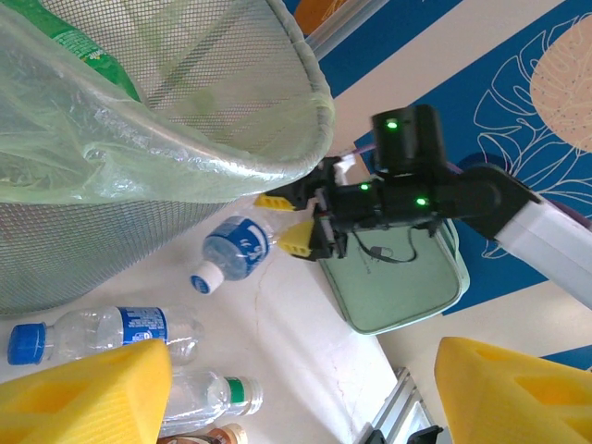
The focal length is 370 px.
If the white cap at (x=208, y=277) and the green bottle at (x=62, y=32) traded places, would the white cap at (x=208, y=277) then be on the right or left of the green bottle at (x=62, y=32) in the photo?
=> left
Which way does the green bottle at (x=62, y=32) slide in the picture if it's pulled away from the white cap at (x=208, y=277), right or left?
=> left
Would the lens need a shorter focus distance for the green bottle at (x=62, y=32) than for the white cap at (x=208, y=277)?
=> yes
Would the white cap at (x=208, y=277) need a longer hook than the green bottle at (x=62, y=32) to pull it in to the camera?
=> yes
